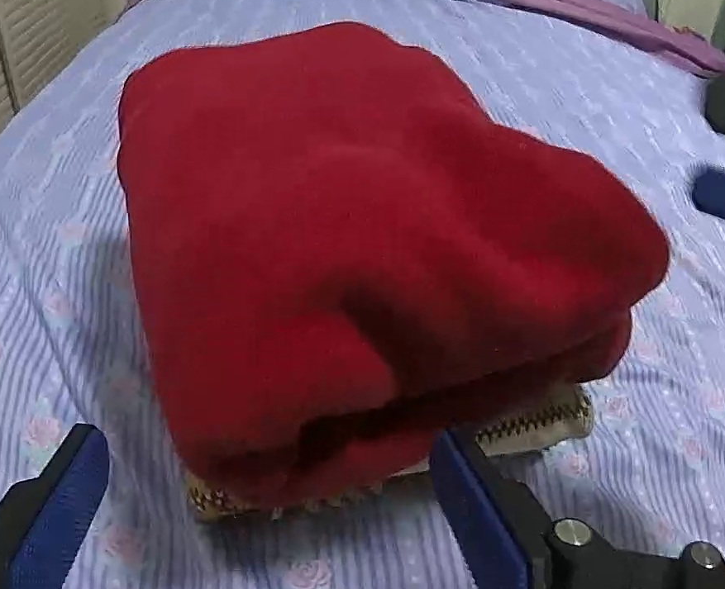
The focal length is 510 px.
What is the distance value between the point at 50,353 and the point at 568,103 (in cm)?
57.7

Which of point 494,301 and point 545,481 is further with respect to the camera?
point 545,481

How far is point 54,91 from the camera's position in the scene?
47.4 centimetres

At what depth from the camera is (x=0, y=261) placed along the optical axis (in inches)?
11.15

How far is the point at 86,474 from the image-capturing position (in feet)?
0.29

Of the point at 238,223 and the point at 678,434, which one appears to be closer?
the point at 238,223

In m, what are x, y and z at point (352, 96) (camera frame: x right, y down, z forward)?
(-0.002, -0.071, 0.174)

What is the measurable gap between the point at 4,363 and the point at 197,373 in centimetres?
19.1

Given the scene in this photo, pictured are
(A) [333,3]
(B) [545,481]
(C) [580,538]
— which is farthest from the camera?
(A) [333,3]

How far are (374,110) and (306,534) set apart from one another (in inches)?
6.96

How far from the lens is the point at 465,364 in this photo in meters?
0.15

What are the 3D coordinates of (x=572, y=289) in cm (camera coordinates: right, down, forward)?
(6.5, -0.2, 14.8)

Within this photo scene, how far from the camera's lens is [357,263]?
129 mm

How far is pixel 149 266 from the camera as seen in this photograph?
14.1 centimetres

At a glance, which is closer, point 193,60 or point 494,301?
point 494,301

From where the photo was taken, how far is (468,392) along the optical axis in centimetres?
16.9

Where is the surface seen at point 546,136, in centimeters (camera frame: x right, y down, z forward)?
(18.5, -15.2, 46.2)

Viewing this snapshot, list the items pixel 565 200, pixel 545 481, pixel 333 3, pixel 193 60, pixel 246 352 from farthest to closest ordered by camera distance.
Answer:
pixel 333 3 > pixel 545 481 > pixel 193 60 > pixel 565 200 > pixel 246 352

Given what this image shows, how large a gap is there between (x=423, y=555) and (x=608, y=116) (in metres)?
0.54

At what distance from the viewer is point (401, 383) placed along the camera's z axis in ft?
0.47

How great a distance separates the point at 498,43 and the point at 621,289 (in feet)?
2.17

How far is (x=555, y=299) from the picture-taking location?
14.6 centimetres

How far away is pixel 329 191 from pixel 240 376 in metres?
0.06
